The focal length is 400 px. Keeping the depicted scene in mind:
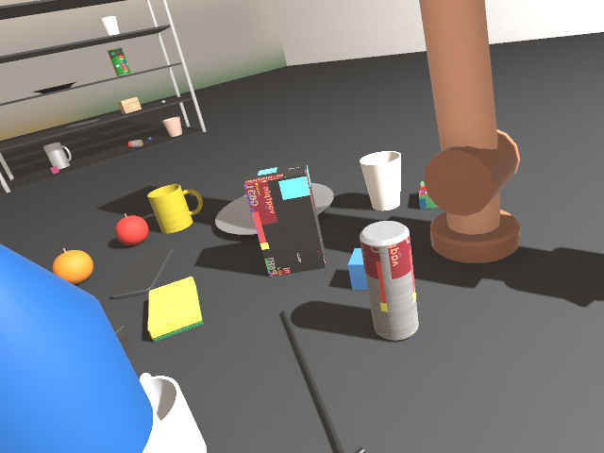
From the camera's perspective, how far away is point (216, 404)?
44.0 centimetres

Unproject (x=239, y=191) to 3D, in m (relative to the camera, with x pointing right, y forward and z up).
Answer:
(-0.168, 1.081, 0.095)

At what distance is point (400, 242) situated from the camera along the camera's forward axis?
415 millimetres

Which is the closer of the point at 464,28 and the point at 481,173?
the point at 464,28

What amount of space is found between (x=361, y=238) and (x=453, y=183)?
0.629ft

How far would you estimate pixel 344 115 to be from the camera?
1.688 meters

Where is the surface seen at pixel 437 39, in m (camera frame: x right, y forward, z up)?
(0.164, 0.490, 0.227)

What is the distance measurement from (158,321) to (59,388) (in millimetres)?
402

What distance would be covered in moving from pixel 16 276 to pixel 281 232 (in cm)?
45.0

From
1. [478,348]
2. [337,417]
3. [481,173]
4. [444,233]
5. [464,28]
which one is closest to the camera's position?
[337,417]

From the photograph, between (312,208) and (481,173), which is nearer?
(481,173)

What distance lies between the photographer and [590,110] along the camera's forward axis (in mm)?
1084

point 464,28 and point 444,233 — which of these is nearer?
point 464,28

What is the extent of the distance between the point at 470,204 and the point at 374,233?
0.188 metres

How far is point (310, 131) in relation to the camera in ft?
5.089

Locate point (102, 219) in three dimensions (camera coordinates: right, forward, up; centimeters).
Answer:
(-54.5, 110.2, 1.9)

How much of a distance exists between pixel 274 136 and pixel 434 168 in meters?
1.129

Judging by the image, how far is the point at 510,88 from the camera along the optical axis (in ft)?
4.986

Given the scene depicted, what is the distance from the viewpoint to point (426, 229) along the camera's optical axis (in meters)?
0.690

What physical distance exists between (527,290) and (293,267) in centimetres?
32.8

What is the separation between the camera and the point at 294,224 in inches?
24.13

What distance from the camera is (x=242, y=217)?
89.8 centimetres

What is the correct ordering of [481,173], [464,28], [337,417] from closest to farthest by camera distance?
[337,417] < [464,28] < [481,173]
